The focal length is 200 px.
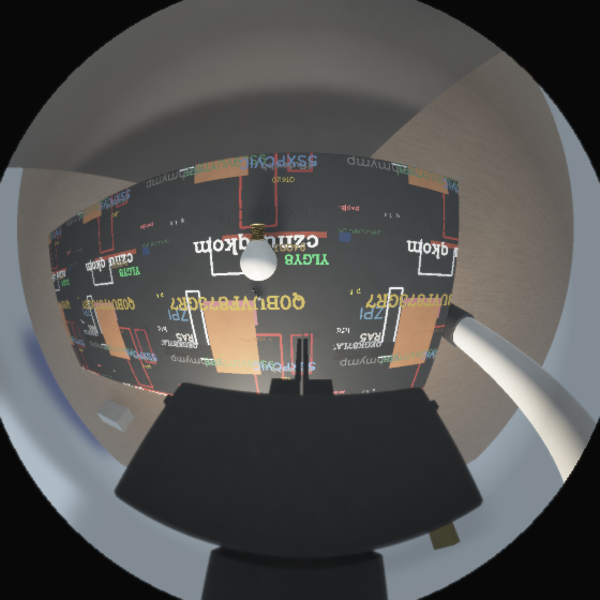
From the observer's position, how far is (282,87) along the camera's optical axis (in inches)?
11.57

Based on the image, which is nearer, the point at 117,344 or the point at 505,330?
the point at 117,344

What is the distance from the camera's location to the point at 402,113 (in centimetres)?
34.9

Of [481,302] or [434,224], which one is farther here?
[481,302]

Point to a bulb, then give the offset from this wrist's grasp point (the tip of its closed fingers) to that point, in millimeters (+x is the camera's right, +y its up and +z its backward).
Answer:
(258, 256), offset (-60, 92, -142)

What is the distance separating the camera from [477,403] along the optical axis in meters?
1.452

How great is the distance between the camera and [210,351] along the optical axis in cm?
38.9

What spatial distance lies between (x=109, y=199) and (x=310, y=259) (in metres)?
0.491

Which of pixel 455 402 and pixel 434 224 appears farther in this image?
pixel 455 402

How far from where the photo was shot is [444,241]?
32.2 cm

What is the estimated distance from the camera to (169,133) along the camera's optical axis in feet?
1.325

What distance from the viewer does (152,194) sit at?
281mm

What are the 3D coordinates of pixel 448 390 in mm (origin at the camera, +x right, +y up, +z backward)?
(1316, -803, -1304)

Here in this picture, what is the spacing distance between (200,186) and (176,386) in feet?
1.560

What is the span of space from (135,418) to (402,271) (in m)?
2.675

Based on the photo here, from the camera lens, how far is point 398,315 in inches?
14.58

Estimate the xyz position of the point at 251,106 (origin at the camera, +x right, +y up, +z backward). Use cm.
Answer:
(-14.0, 55.5, -37.0)

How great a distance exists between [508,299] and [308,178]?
1939 mm
